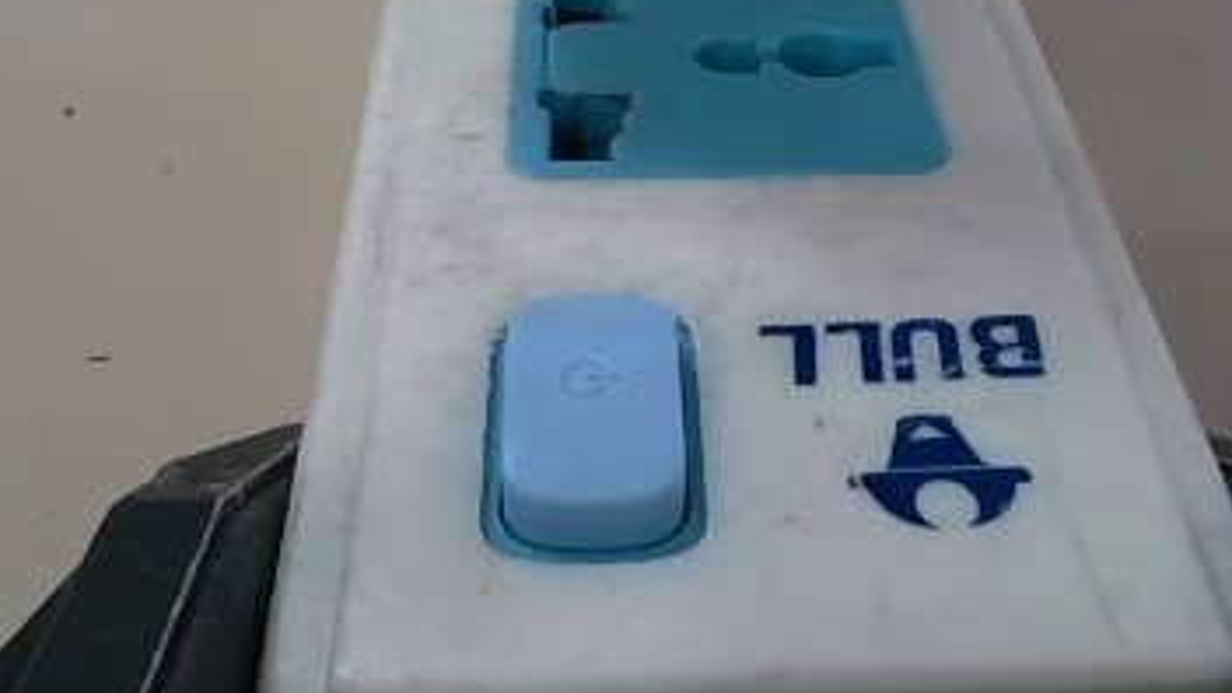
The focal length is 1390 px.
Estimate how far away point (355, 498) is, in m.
0.077
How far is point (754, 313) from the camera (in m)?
0.087
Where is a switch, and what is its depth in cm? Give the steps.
Pixel: (593, 449)
Endpoints: (497, 429), (683, 420)
Size in pixels = √((683 - 497)² + (429 - 420)²) = 186 px
Actual size ≈ 1.0 cm
Distance from the camera = focal length · actual size / size in pixels = 1390 · 1.0 / 186 = 7.5 cm
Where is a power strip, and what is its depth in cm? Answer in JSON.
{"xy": [764, 561], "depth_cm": 7.4}
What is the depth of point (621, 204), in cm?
9.4
